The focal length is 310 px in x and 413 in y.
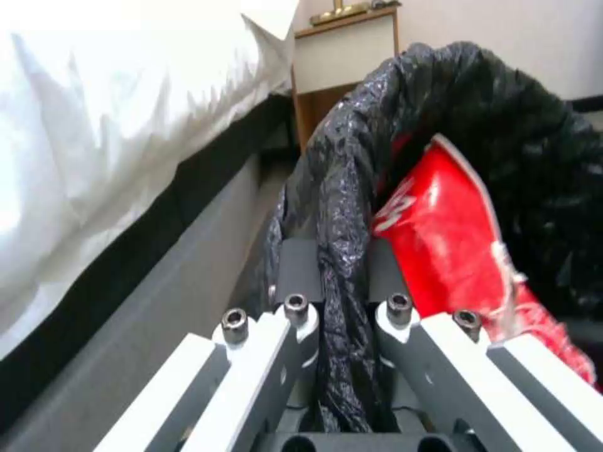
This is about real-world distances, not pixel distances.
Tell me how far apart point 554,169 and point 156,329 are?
0.550 metres

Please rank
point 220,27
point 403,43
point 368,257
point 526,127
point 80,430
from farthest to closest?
point 403,43, point 220,27, point 80,430, point 526,127, point 368,257

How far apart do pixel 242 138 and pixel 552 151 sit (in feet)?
2.746

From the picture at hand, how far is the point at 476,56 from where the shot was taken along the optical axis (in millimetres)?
154

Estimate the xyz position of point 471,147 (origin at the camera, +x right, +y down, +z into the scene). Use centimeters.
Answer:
(9.9, -3.6, 18.0)

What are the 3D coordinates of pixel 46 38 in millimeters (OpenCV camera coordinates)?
(-282, -157, 336)

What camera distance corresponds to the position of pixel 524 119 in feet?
0.575

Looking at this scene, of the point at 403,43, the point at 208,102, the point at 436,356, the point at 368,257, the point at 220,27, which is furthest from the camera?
the point at 403,43

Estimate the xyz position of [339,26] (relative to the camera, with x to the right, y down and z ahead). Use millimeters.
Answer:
(125, -525, 1064)

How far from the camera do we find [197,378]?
74 mm

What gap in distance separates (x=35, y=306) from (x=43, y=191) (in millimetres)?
89

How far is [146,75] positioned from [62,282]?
0.258 meters

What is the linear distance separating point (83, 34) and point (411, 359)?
477 millimetres

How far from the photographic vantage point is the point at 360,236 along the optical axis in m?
0.105

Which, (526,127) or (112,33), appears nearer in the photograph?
(526,127)

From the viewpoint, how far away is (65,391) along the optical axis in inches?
14.91

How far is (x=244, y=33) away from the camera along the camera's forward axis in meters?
0.834

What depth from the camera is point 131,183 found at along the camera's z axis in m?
0.448

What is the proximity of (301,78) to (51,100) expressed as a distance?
0.925 m

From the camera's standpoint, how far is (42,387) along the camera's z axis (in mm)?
364

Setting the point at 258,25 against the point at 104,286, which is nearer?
the point at 104,286

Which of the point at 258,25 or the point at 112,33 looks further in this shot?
the point at 258,25

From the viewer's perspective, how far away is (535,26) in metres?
1.198
